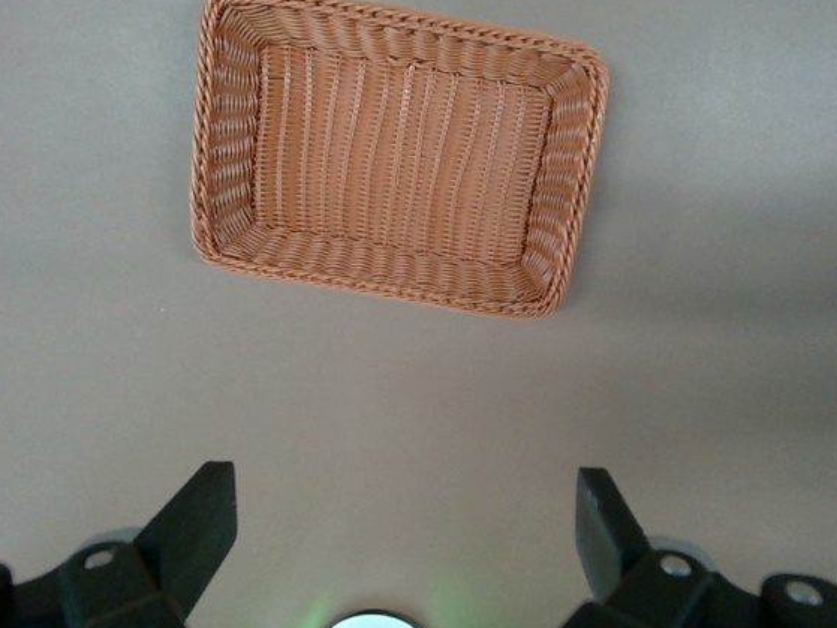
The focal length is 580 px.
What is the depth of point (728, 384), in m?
0.626
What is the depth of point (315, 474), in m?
0.653
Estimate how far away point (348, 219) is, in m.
0.575
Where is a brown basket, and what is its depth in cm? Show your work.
Position in the image: (229, 123)
Opposite edges: (194, 118), (590, 185)
Size in pixels = sqrt((590 - 194)**2 + (185 - 118)**2) = 402 px
True size ~ 34.5 cm
Depth = focal length * true size / size in pixels = 580 * 34.5 / 402 = 49.8 cm
